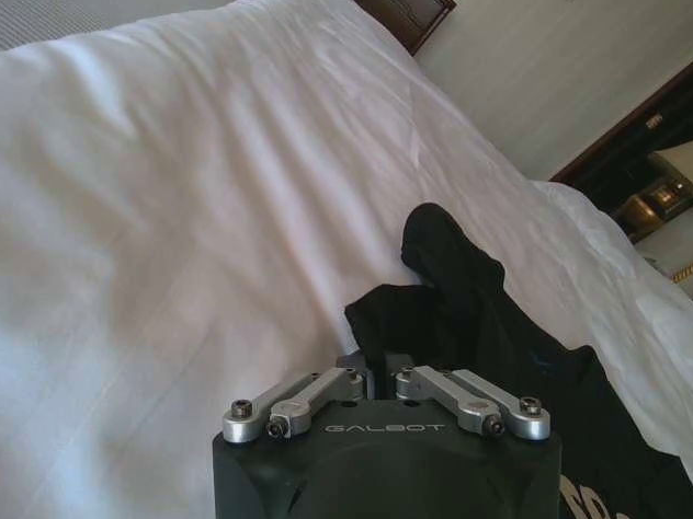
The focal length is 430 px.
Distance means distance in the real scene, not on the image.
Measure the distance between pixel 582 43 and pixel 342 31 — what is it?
2836 mm

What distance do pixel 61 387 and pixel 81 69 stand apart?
0.20m

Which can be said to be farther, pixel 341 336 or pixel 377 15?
pixel 377 15

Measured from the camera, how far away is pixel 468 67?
308.4 cm

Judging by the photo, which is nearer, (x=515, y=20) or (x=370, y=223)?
(x=370, y=223)

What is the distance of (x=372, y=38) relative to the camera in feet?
3.32

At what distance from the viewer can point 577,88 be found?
3106 mm

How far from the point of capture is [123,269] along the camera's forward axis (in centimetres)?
16.6

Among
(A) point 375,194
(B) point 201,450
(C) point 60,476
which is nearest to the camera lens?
(C) point 60,476

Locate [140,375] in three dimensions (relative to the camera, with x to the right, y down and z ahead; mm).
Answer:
(-69, 39, 144)

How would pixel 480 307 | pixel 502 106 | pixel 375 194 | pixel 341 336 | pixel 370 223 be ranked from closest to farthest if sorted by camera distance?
1. pixel 341 336
2. pixel 480 307
3. pixel 370 223
4. pixel 375 194
5. pixel 502 106

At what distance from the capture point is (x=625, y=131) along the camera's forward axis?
312.7 cm

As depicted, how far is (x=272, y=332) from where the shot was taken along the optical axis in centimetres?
19.5

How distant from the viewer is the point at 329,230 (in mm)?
299

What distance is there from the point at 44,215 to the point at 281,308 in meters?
0.10

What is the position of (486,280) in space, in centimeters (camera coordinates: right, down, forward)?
(12.6, 1.9, 38.9)

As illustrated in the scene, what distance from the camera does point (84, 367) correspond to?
13.4cm

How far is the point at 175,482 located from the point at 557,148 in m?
3.76

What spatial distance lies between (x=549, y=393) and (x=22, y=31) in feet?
2.22

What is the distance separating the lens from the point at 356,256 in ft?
0.98

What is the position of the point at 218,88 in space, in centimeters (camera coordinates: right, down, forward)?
(-9.9, -13.2, 33.5)

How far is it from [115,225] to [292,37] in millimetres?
543

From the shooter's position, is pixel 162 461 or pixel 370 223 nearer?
pixel 162 461
